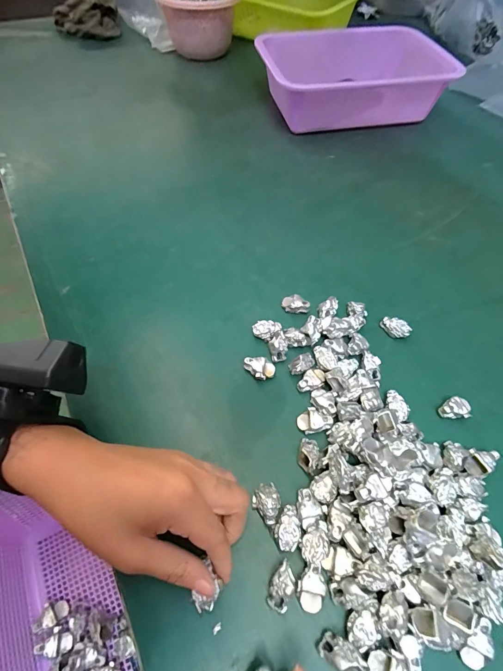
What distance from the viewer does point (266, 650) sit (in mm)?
193

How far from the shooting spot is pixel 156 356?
30.5cm

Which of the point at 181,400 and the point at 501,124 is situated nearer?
the point at 181,400

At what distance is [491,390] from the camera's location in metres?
0.288

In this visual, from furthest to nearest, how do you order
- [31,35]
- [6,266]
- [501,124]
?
1. [6,266]
2. [31,35]
3. [501,124]

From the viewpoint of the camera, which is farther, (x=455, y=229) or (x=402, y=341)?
(x=455, y=229)

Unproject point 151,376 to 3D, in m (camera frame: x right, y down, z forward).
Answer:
(-0.086, 0.035, 0.295)

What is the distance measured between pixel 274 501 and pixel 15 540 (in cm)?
24.5

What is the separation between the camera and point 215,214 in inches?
16.55

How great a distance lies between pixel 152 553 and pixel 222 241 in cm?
29.9

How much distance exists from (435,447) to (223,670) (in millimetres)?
189

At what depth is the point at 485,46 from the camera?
67.0cm

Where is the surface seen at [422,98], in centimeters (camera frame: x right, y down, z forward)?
(24.5, -33.9, 49.5)

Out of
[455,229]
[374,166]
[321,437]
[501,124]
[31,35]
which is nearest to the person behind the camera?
[321,437]

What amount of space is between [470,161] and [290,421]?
1.522 feet

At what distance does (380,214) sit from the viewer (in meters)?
0.417

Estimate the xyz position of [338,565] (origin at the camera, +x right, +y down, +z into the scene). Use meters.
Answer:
(0.052, 0.137, 0.206)

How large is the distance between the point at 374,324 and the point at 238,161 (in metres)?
0.311

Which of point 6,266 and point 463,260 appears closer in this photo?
point 463,260

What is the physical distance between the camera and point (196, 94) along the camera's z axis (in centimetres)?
56.8

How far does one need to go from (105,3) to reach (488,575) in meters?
0.999

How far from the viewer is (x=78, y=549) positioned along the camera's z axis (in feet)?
1.042

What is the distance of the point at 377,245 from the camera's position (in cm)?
38.8
